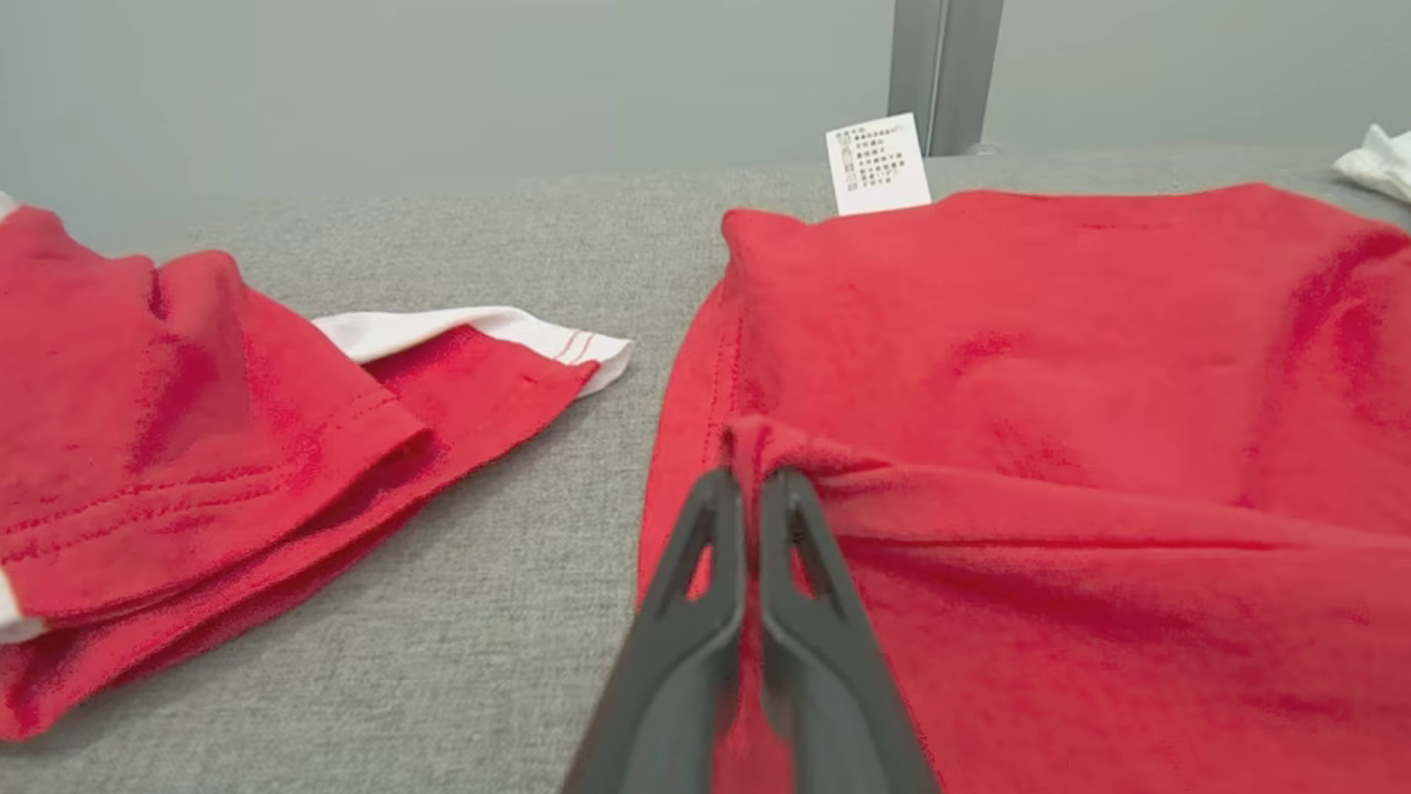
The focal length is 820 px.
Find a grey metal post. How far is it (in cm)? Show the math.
Position in the image: (963, 14)
Edge pixels: (894, 8), (1001, 18)
Apparent size = sqrt((1001 - 894)^2 + (18 - 8)^2) = 107 px
Actual size ≈ 7.3 cm
Depth = focal length * actual size / apparent size = 820 * 7.3 / 107 = 55.9 cm
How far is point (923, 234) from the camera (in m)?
0.211
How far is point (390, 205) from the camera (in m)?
0.309
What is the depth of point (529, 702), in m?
0.142
